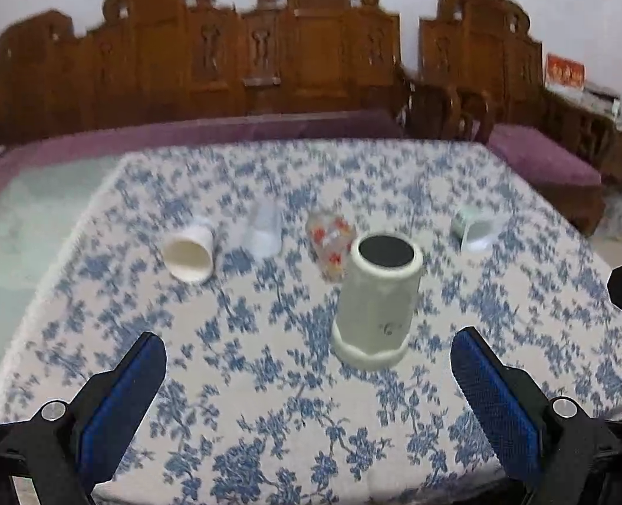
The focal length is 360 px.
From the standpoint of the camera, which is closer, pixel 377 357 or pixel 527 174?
pixel 377 357

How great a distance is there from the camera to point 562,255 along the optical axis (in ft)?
1.784

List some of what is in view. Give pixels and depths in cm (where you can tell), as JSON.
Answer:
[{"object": "small green cup", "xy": [474, 230], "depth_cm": 53.5}, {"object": "blue floral tablecloth", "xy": [252, 391], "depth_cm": 35.9}, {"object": "white paper cup", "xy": [191, 253], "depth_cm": 46.6}, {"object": "clear plastic cup", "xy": [265, 230]}, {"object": "pale green-white cup", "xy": [378, 302], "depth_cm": 32.4}]

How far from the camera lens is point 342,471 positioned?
0.954 ft

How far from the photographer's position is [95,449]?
6.5 centimetres

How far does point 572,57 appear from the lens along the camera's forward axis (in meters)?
1.405

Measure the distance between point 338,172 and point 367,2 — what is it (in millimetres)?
1053

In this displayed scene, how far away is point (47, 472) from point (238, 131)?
133.8 cm

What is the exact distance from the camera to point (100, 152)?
1.160 m

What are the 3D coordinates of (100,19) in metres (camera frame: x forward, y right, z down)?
(1.190, -0.968, -1.049)

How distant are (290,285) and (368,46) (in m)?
1.301

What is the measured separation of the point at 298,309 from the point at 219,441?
0.643 ft

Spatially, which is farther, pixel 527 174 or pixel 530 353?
pixel 527 174

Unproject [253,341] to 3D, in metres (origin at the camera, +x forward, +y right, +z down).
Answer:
(0.413, -0.067, 0.105)

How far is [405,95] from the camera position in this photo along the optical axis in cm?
134.0

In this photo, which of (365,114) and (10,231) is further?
(365,114)

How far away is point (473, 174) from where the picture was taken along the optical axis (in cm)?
78.5

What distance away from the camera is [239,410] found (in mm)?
339
